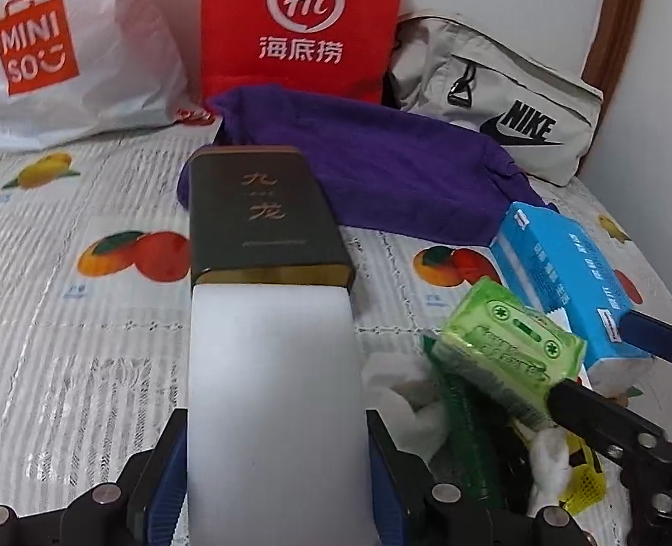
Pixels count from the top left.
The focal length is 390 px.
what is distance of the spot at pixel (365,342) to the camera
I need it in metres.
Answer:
0.234 m
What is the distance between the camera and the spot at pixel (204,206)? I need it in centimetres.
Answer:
19.8 cm
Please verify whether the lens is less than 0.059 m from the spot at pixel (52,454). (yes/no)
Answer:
no
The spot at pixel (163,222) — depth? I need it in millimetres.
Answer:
274 mm
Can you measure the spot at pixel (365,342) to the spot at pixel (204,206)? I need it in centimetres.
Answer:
12.3 cm
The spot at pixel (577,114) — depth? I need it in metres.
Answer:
0.477 m
